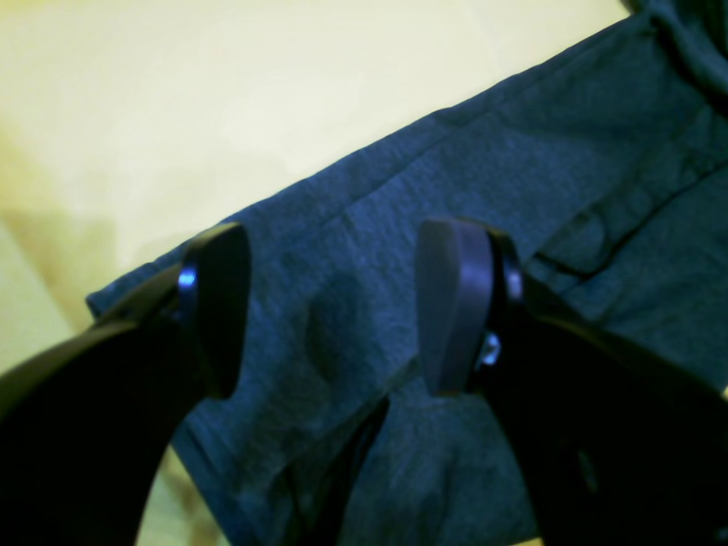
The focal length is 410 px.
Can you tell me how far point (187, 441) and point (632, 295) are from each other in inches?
8.68

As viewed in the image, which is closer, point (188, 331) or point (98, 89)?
point (188, 331)

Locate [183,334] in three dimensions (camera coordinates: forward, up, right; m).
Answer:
(0.081, -0.013, -0.036)

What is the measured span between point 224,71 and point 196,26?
0.066 ft

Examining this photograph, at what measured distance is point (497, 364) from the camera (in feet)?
0.29

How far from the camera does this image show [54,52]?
13.8 cm

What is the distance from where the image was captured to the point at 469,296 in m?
0.08

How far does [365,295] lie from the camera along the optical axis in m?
0.17

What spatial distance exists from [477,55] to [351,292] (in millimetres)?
147

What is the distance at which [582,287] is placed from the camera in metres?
0.21

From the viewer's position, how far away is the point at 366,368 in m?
0.16

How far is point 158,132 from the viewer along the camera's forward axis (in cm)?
14.8

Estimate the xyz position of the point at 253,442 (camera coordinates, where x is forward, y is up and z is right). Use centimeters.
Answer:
(14.1, -5.9, -3.9)

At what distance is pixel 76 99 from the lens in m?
0.14

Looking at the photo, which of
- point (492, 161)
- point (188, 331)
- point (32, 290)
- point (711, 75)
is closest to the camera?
point (188, 331)

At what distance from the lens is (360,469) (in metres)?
0.15

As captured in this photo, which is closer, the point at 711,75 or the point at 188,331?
the point at 188,331

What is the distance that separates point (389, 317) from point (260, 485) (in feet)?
0.25

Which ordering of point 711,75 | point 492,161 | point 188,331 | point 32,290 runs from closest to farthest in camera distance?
point 188,331
point 32,290
point 492,161
point 711,75

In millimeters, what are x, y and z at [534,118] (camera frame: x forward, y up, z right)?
(220, 81, 88)

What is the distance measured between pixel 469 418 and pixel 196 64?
0.592 feet

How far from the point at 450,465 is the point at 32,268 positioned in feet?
0.55
